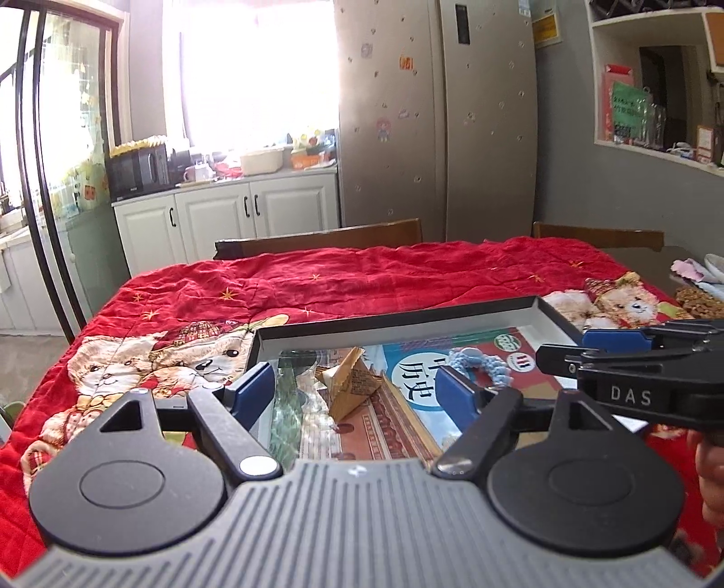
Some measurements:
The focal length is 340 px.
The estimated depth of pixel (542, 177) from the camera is 1.41 m.
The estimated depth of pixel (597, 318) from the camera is 0.37 m.
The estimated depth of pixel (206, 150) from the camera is 1.82 m.
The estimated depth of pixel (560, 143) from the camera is 1.22 m.
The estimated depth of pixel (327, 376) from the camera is 0.27 m.
